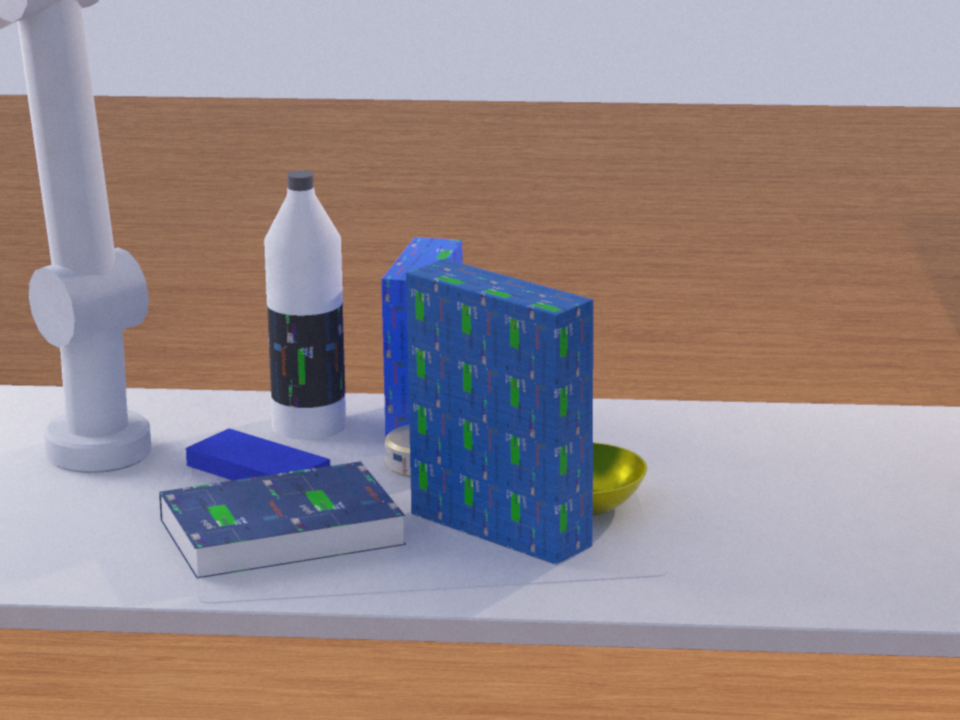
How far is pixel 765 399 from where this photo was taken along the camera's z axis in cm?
546.1

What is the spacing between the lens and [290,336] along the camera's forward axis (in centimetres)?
315.7

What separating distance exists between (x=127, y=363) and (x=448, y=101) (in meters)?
2.092

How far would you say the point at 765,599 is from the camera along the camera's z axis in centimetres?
279.2

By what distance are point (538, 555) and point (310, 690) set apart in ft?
4.978

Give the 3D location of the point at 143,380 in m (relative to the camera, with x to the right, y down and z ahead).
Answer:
(-0.688, 0.042, 5.596)

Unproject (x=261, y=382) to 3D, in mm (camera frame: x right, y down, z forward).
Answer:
(-446, 46, 5578)

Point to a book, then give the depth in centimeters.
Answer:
(280,519), 290.2 centimeters

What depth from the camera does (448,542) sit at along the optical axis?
292.7cm

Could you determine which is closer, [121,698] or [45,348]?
[121,698]

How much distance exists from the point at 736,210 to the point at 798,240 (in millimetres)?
263

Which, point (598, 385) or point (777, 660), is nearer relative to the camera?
point (777, 660)

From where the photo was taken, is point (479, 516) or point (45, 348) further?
point (45, 348)

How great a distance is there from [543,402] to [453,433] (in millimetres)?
142

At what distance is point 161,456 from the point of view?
3158 mm

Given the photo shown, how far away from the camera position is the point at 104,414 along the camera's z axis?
122.71 inches

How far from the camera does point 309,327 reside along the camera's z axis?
3.151 meters

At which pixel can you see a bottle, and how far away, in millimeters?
[305, 316], 3145 millimeters

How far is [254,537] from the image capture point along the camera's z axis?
286.1 cm
